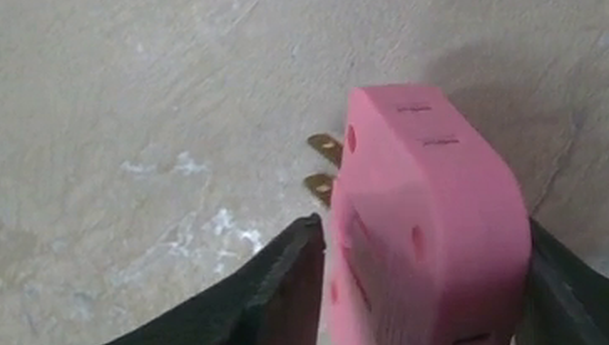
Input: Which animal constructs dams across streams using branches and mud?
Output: The beaver.
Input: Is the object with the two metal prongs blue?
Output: No, it is pink.
Input: Which is nearest the camera out of the spot at (360, 263) and the pink plug adapter at (425, 272)?
Output: That's the pink plug adapter at (425, 272).
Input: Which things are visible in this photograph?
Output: A pink plug adapter with two flat metal prongs, dark gripper fingers and a worn grey surface are visible.
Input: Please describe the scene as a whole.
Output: A pink object with two flat metal prongs is positioned between dark gripper fingers at the bottom of the view. Beneath it lies a worn grey surface with pale, scuffed patches.
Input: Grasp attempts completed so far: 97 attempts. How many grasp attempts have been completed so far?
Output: A total of 97 grasp attempts have been completed so far.
